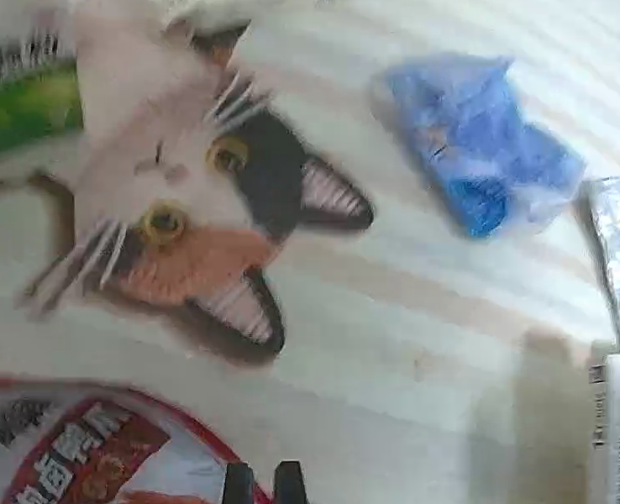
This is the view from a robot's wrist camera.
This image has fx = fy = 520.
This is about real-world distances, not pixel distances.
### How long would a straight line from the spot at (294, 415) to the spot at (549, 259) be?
In the real scene, the spot at (294, 415) and the spot at (549, 259) are separated by 16.4 cm, point to point.

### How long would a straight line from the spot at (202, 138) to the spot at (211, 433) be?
In the real scene, the spot at (202, 138) and the spot at (211, 433) are separated by 12.9 cm, point to point.

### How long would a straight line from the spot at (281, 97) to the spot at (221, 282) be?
In the real scene, the spot at (281, 97) and the spot at (221, 282) are separated by 10.3 cm, point to point.

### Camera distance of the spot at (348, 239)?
The spot at (348, 239) lies at roughly 23.1 cm from the camera.

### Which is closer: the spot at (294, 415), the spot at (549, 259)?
When the spot at (294, 415) and the spot at (549, 259) are compared by distance to the camera, the closer is the spot at (294, 415).

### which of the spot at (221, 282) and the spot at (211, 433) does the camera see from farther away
Of the spot at (221, 282) and the spot at (211, 433), the one sitting further away is the spot at (221, 282).

